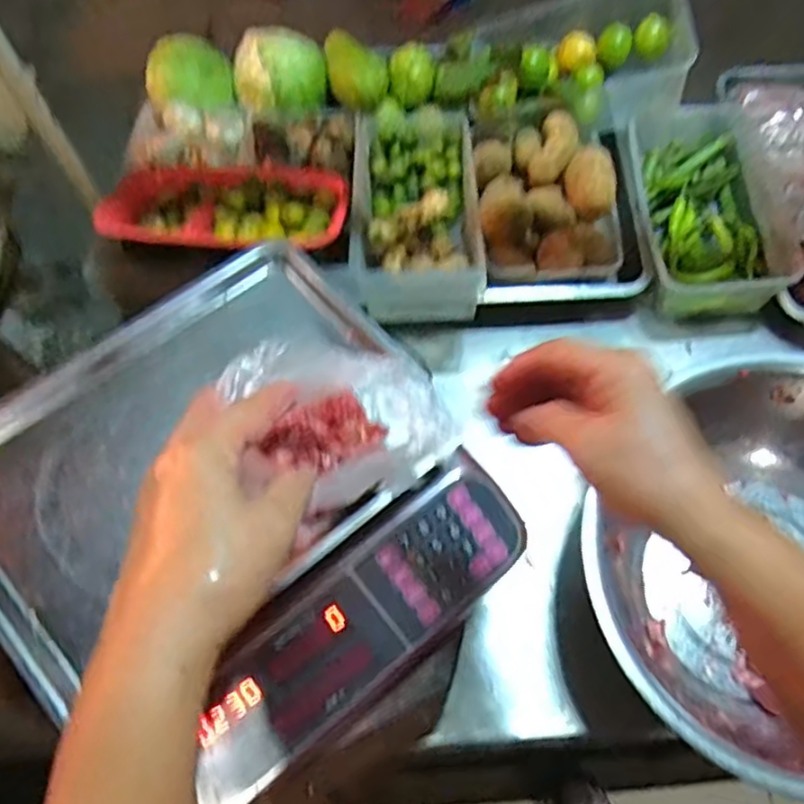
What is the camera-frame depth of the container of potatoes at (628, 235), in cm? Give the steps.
Opposite edges: (617, 133), (480, 308)
True size across the line of sight ≈ 25.6 cm
Apparent size = √((617 - 480)² + (308 - 133)²) = 222 px
Focal length ≈ 680 px
Distance = focal length · true size / apparent size = 680 · 25.6 / 222 = 78.4 cm
